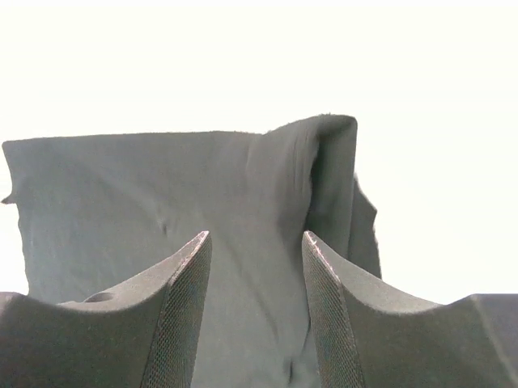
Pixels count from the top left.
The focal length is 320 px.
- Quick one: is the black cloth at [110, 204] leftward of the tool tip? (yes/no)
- Yes
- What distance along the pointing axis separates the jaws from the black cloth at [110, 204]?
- In the pointing direction, the distance still to close between the jaws and the black cloth at [110, 204] is 17.3 centimeters.
